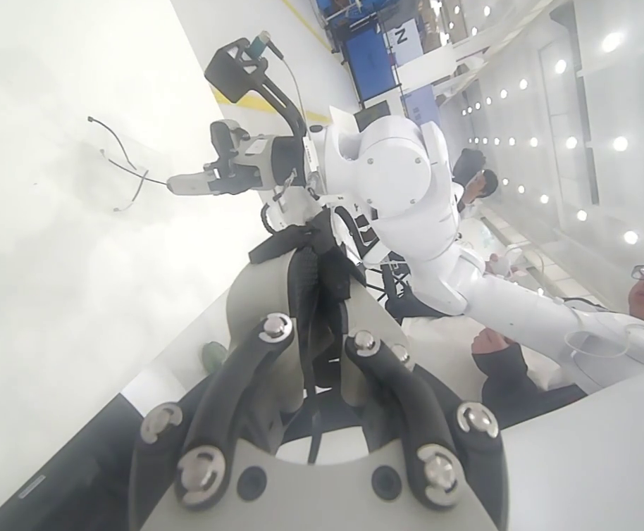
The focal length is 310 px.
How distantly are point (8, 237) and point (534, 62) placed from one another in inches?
291.43

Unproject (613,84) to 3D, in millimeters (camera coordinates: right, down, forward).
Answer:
(3933, -2439, 4120)

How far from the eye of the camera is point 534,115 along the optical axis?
5672 millimetres

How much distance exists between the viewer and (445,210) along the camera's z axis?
0.343 m

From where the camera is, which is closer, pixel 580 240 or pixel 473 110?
pixel 580 240

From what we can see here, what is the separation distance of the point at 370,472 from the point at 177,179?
13.79 inches

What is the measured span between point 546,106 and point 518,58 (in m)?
1.081

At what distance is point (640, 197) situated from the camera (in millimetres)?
4095

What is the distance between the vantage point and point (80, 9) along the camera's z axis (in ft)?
1.406

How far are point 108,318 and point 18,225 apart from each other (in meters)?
0.125

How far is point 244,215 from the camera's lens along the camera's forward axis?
2.243ft

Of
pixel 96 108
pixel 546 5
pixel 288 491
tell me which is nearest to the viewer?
pixel 288 491

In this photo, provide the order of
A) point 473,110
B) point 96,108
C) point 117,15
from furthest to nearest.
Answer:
1. point 473,110
2. point 117,15
3. point 96,108

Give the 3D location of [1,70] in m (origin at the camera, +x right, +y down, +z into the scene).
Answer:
(-0.330, -0.202, 0.326)

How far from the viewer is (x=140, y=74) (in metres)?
0.502

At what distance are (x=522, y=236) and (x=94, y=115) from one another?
7.202 metres

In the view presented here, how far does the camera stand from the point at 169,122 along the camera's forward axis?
53.4 centimetres

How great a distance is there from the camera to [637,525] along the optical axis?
247 millimetres

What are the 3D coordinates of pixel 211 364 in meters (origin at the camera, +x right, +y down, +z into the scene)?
(-0.473, 0.424, 1.367)

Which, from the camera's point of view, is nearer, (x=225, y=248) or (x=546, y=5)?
(x=225, y=248)

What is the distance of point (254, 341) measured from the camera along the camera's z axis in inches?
3.60

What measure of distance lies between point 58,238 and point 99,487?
22.34 inches

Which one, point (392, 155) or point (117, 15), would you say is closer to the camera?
point (392, 155)
